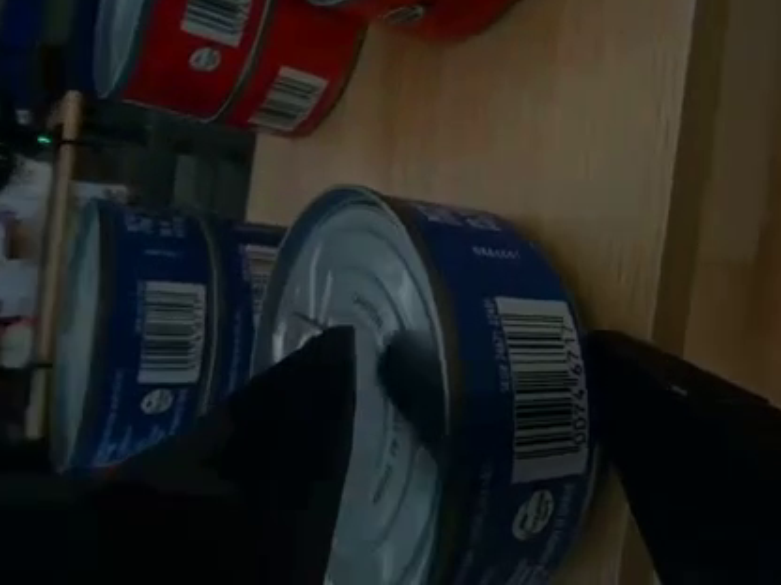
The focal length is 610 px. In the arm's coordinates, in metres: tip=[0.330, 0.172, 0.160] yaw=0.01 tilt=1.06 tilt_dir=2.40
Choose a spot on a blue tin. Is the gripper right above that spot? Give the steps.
Blue tin: at (447, 389)
Where the gripper would land: (488, 358)
Error right in the image ≈ 0.009 m (measured in the arm's xy plane; from this camera angle, the point appears left of the landing spot)
Error up in the image ≈ -0.006 m
Image right, in the arm's axes = (cos(yaw), sin(yaw)) = (cos(0.01), sin(0.01)) = (1.000, 0.010)
Image up, in the arm's axes = (-sin(yaw), cos(yaw)) = (-0.010, 1.000)
Move = error right · image right + error up · image up = 0.009 · (1.000, 0.010) + (-0.006) · (-0.010, 1.000) = (0.009, -0.006) m
Target = tip + move = (0.330, 0.172) + (0.009, -0.006) = (0.339, 0.166) m
Distance to move = √(0.009² + (-0.006)²) = 0.011 m
Lined up (within 0.02 m)? 0.011 < 0.02, so yes
